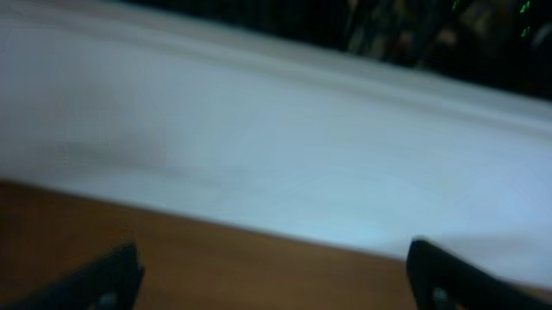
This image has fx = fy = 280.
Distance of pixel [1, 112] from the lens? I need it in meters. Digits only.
0.462
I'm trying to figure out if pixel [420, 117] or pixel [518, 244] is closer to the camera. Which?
pixel [420, 117]
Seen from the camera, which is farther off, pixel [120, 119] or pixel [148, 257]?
pixel [148, 257]
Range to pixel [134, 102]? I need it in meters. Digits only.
0.423
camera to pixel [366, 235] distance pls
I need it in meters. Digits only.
0.588
